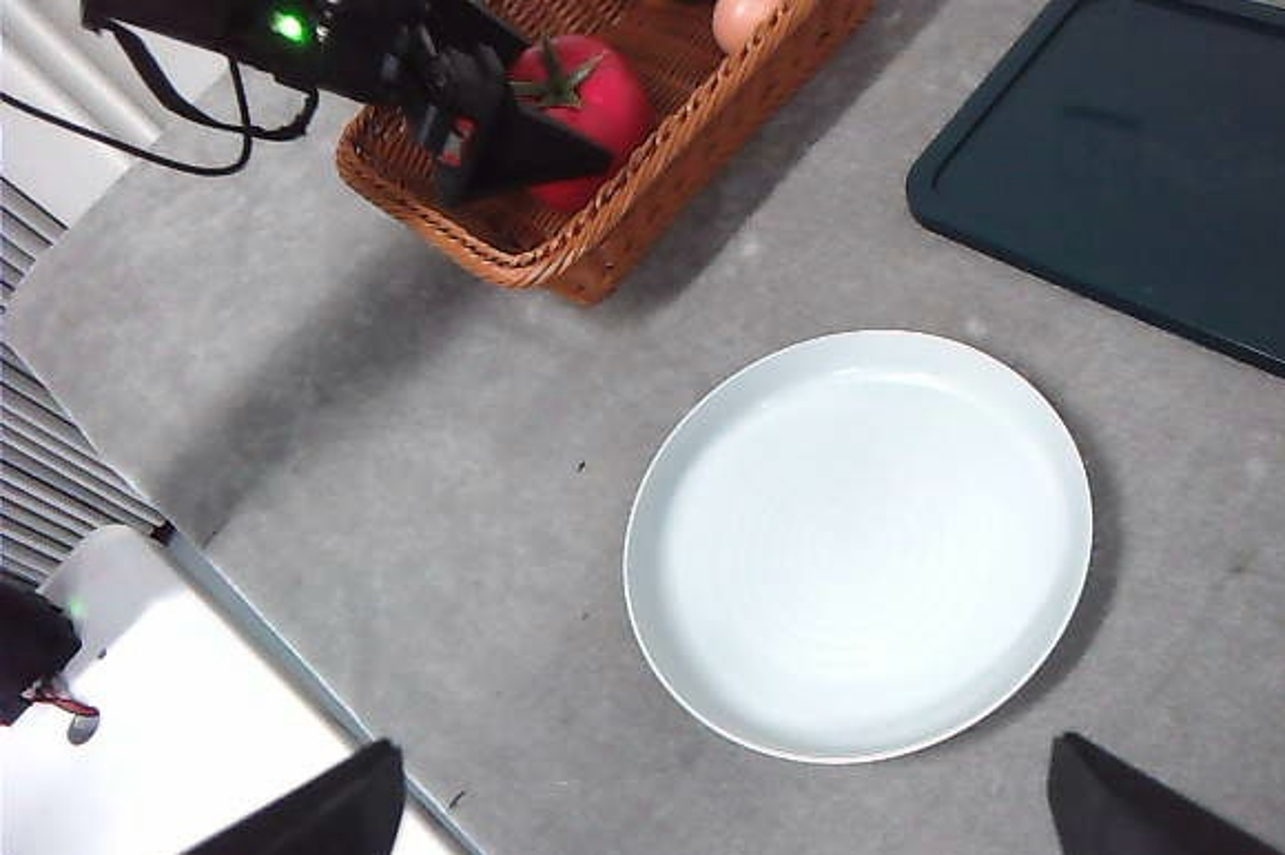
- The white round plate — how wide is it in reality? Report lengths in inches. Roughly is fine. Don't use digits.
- Seven inches.
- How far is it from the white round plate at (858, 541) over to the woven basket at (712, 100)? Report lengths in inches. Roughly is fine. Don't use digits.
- Eight inches.
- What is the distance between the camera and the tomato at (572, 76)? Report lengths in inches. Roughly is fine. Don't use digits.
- Eighteen inches.
